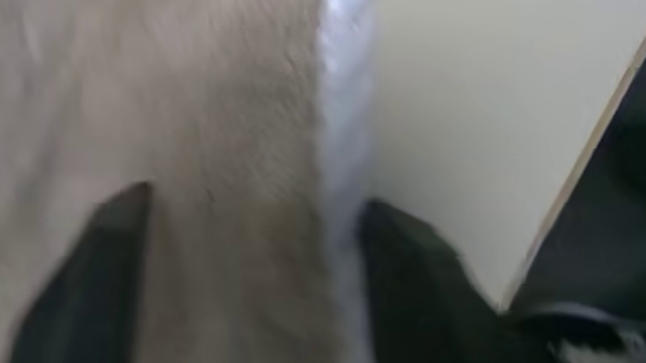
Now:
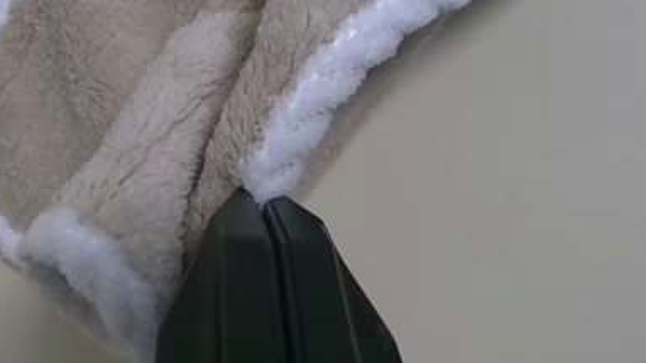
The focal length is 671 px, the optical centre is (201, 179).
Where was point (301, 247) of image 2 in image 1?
on the gripper
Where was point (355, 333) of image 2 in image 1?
on the gripper
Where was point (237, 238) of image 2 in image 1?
on the gripper
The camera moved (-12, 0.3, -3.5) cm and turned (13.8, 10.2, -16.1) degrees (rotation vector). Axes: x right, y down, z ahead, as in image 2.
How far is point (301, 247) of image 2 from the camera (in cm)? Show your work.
Match in image 1: it moves with the camera, so can't triangulate
Depth by eye ≈ 10.3 cm
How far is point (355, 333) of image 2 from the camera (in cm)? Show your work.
Match in image 1: it moves with the camera, so can't triangulate
Depth by eye ≈ 8.8 cm
